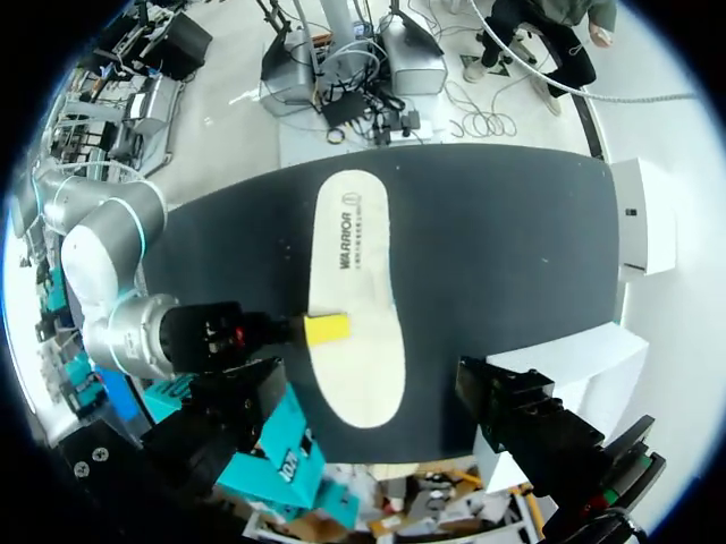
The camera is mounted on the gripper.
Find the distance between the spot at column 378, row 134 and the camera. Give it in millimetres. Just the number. 881
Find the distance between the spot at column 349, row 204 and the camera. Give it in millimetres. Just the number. 209
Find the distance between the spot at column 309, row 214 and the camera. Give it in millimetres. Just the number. 369
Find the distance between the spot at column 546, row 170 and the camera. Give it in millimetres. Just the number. 315
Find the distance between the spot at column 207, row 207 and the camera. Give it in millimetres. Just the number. 385
